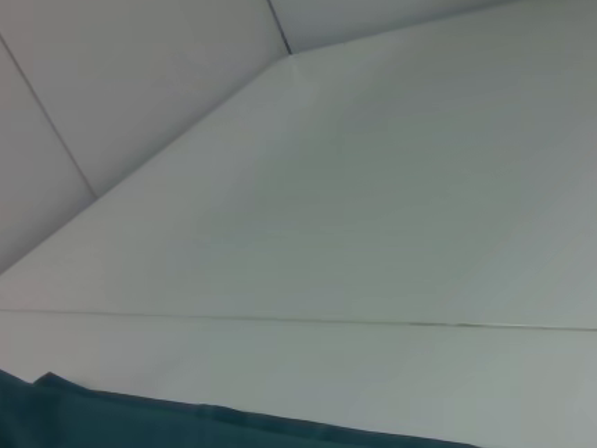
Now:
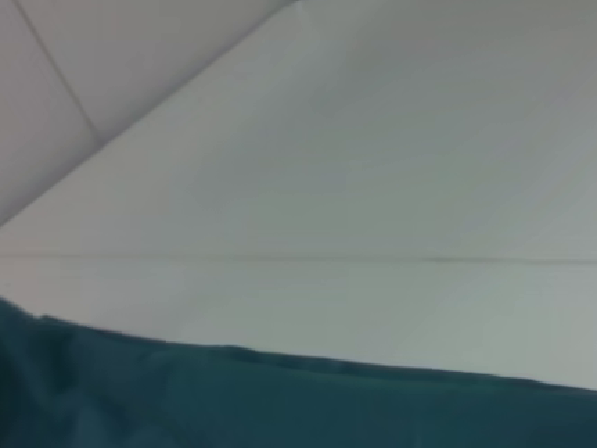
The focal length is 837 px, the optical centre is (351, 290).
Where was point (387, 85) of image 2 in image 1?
[374, 143]
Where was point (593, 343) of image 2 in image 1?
[568, 412]
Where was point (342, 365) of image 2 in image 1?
[326, 430]
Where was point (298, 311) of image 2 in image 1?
[284, 373]
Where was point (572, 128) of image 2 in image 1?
[551, 192]
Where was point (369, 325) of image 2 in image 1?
[352, 389]
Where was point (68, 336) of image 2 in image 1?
[58, 396]
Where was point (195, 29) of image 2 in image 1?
[190, 84]
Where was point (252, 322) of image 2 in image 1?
[239, 384]
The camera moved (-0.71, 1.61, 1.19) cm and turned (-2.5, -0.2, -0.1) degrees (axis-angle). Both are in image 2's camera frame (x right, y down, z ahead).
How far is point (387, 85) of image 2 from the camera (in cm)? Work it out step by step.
In image 1: (374, 143)
Lens distortion: small
Without the rotation = (374, 143) rotated by (2.5, 0.2, 0.1) degrees = (377, 105)
Disparity in y = 105 - 85 = 20 px
Pixels from centre = 105 - 290 = -185 px
Depth = (focal length * move down - pixels from centre * move ahead) / disparity = (837 * 1.61 - (-185) * 1.19) / 20 = (1347.57 - (-220.15)) / 20 = 1567.72 / 20 = 78.4 cm
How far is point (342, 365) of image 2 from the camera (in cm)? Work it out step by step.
In image 1: (326, 430)
Lens distortion: small
Without the rotation = (326, 430) rotated by (2.5, 0.2, 0.1) degrees = (329, 393)
Disparity in y = 393 - 365 = 28 px
Pixels from centre = 393 - 290 = 103 px
Depth = (focal length * move down - pixels from centre * move ahead) / disparity = (837 * 1.61 - 103 * 1.19) / 28 = (1347.57 - 122.57) / 28 = 1225 / 28 = 43.8 cm
